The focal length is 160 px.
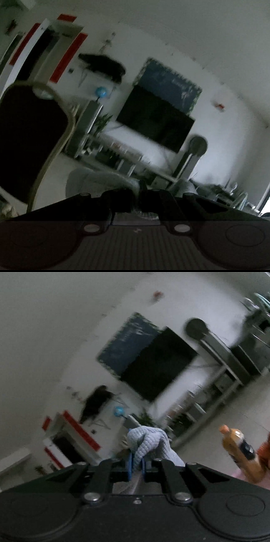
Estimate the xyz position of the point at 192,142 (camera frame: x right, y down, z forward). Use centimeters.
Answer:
(100.3, 12.0, 257.1)

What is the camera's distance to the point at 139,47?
2.460 metres

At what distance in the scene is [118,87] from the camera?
247.9cm

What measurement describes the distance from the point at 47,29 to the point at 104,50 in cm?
182.6

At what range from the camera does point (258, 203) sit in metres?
1.995

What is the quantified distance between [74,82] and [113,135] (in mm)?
1164

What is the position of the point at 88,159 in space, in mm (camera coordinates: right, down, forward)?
(-768, 404, 2427)

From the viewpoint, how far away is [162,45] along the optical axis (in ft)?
8.154

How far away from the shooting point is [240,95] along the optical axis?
257.3 centimetres

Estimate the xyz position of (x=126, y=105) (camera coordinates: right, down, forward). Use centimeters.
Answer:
(-13.5, -47.6, 250.0)

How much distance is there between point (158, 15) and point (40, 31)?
267.3 centimetres

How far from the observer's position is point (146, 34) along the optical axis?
8.044 feet

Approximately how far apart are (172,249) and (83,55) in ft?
9.012

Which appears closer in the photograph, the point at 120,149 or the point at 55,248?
the point at 55,248

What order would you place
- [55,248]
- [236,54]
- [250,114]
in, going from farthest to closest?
[250,114], [236,54], [55,248]

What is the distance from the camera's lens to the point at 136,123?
8.277 feet

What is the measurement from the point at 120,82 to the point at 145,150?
1184mm

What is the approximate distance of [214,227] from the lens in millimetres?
52

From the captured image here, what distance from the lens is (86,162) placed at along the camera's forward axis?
7.959 ft

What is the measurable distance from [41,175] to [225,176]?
3194 millimetres

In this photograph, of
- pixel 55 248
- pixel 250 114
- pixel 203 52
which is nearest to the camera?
pixel 55 248
